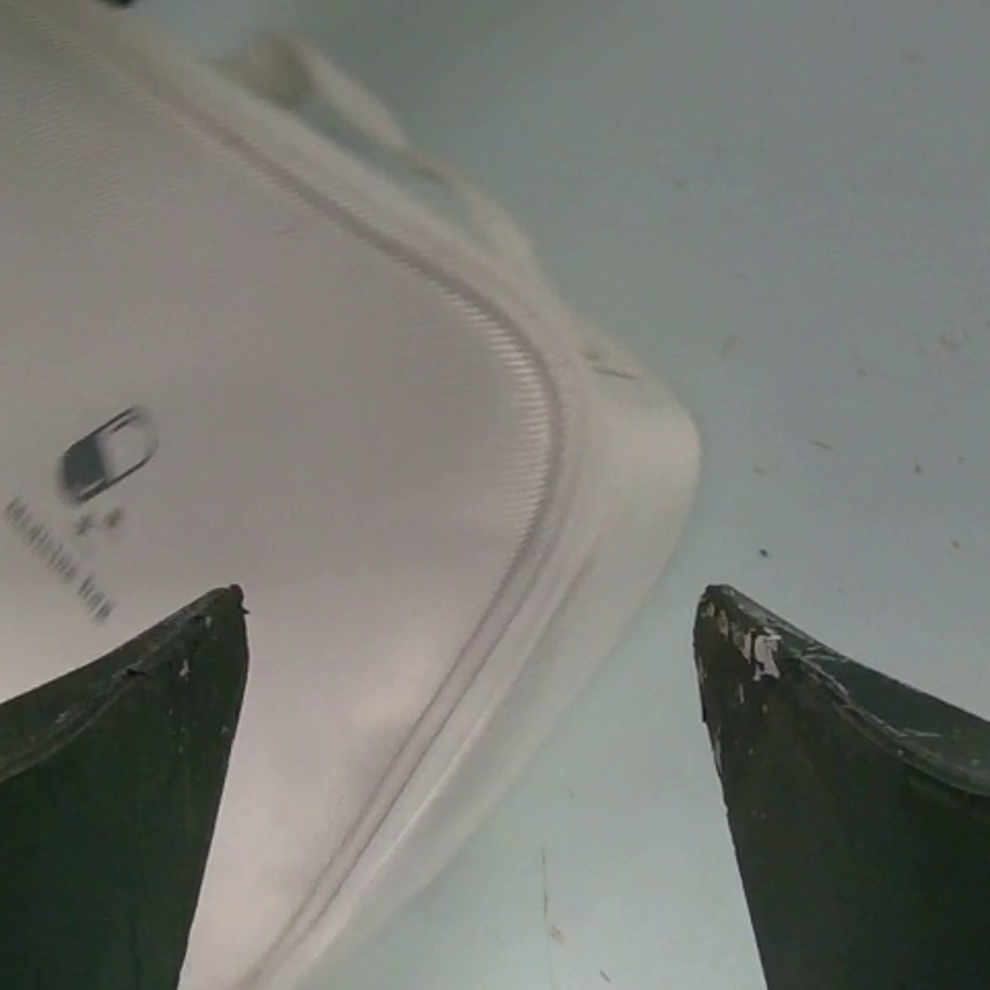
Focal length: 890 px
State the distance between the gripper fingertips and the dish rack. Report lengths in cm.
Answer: There isn't a dish rack in this view.
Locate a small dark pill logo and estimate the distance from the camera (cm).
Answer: column 108, row 452, 24 centimeters
